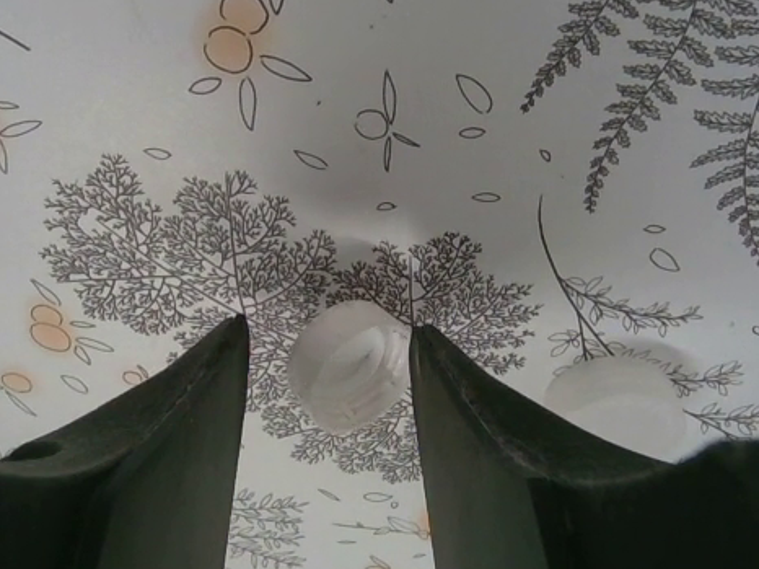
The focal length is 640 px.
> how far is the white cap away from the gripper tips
Around 1.2 cm to the white cap.
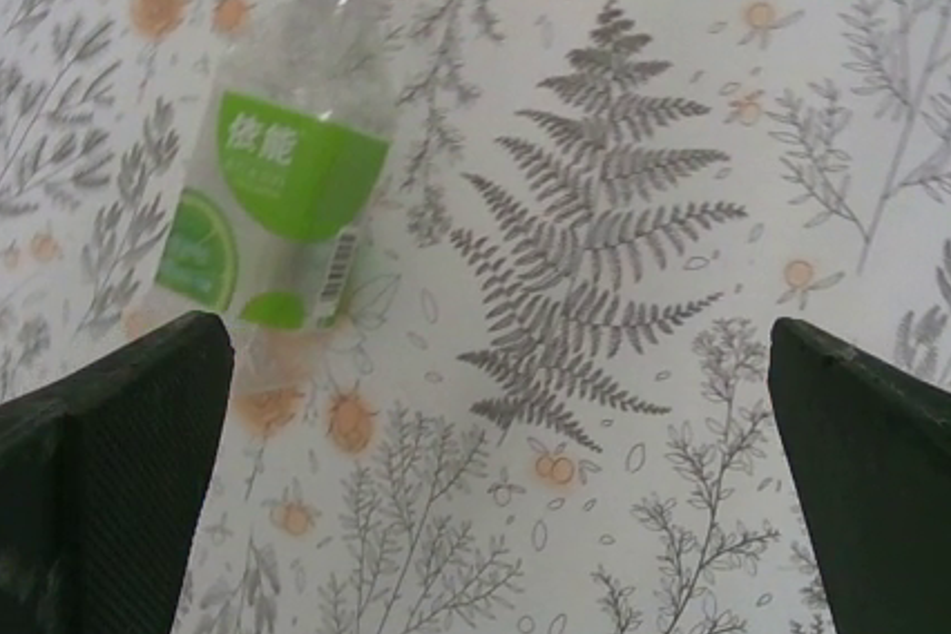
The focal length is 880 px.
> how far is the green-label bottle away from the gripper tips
Around 16.0 cm to the green-label bottle.
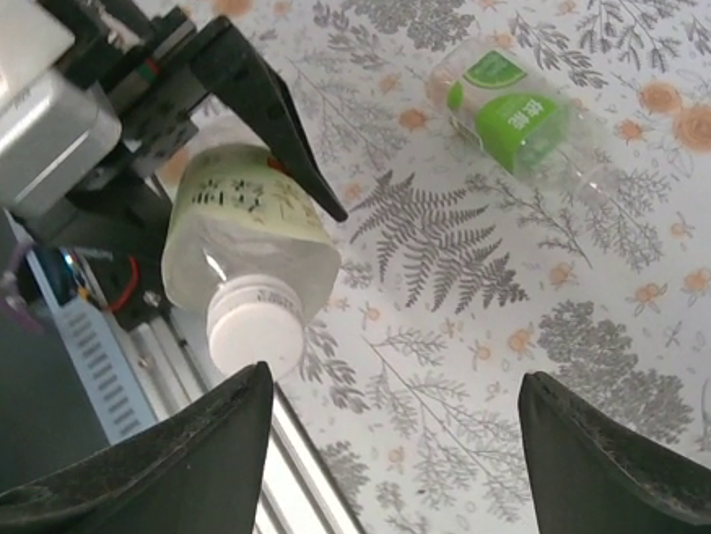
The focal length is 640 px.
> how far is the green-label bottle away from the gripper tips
Around 35.6 cm to the green-label bottle.
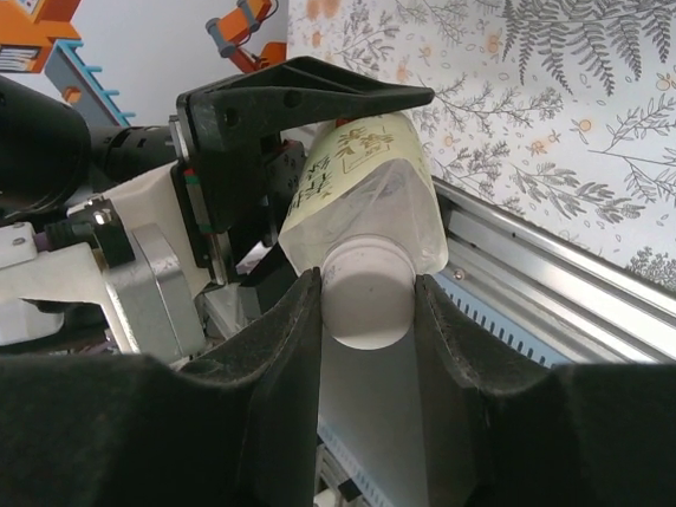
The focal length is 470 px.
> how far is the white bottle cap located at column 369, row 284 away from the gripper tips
Around 1.5 cm to the white bottle cap located at column 369, row 284.
